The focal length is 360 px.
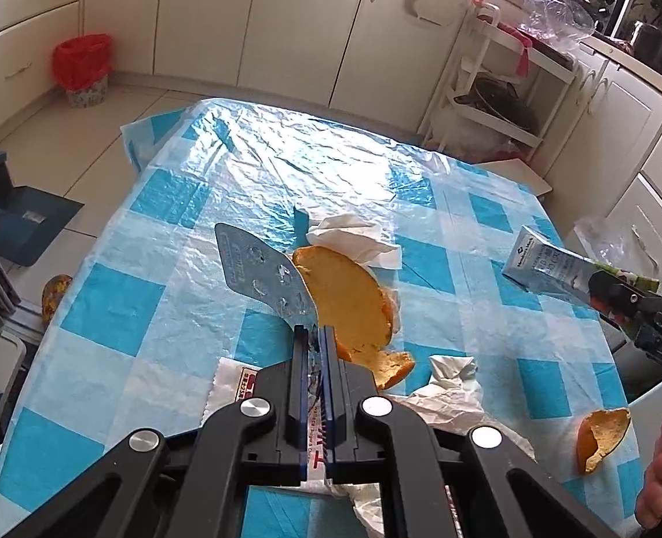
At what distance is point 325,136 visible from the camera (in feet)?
1.303

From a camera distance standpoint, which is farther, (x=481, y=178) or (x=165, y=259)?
(x=481, y=178)

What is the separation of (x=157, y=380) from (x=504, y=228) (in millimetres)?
382

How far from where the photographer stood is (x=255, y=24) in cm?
101.8

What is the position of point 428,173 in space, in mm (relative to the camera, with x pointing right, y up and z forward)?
(119, 114, 410)

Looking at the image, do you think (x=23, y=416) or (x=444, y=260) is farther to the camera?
(x=444, y=260)

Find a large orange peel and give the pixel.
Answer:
(350, 299)

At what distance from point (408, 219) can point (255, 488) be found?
26.9 cm

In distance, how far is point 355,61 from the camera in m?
1.117

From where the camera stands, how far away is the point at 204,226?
259mm

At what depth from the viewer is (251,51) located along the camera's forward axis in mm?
1096

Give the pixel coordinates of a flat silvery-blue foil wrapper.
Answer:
(258, 270)

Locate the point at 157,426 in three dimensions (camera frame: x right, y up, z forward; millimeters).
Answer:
(-89, -85, 159)

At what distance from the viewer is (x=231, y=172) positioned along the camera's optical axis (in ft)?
1.011

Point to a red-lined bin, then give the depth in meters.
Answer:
[82, 67], 0.876 meters

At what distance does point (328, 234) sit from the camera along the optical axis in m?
0.232

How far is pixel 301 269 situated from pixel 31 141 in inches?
47.99

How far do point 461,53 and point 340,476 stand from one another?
1.316m

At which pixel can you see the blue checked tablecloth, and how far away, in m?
[171,299], 0.212 m

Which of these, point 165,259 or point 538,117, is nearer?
point 165,259

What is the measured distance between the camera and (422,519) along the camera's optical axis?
4.5cm
